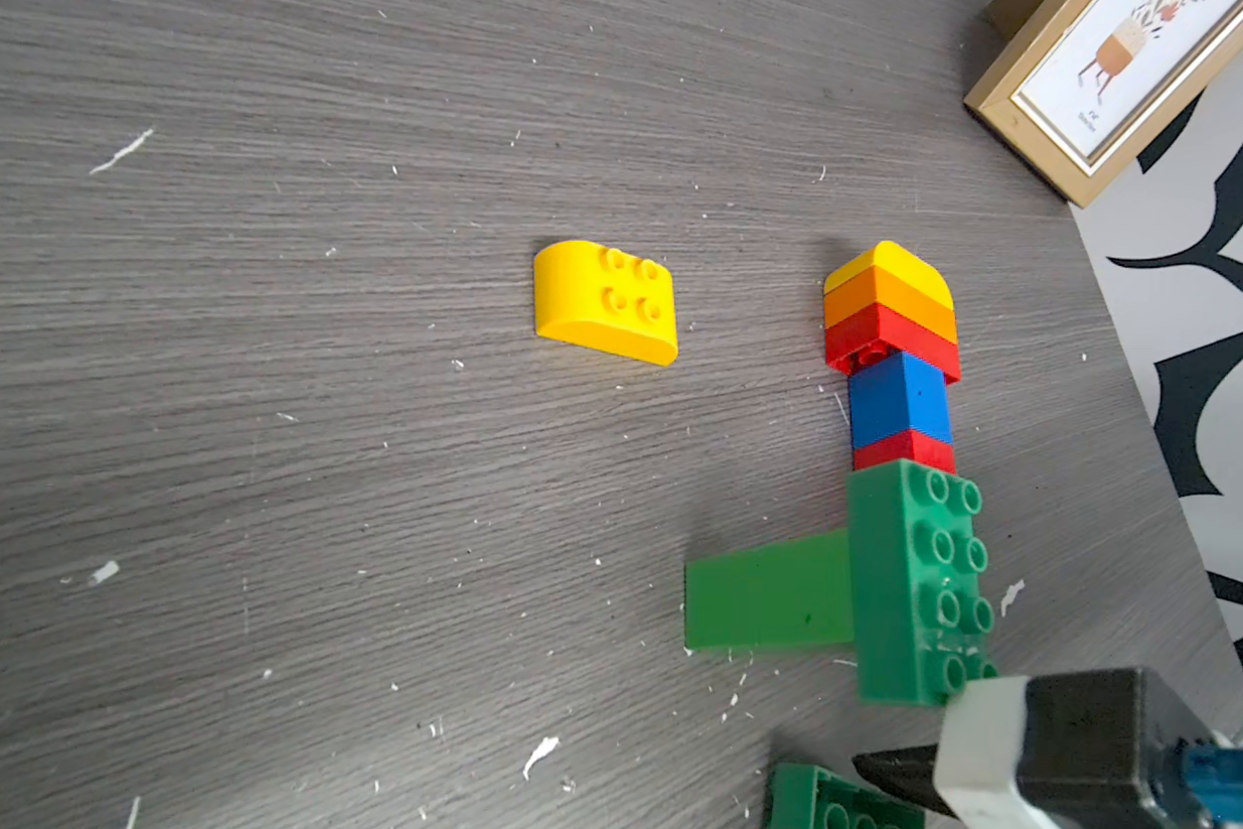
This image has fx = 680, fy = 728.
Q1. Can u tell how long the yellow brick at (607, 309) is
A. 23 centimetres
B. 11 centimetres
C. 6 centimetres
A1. C.

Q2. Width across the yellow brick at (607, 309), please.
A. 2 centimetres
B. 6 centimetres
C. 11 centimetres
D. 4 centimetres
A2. D.

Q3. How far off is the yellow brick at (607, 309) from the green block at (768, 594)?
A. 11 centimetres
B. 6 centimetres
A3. A.

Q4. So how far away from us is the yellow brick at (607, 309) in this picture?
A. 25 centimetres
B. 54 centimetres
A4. A.

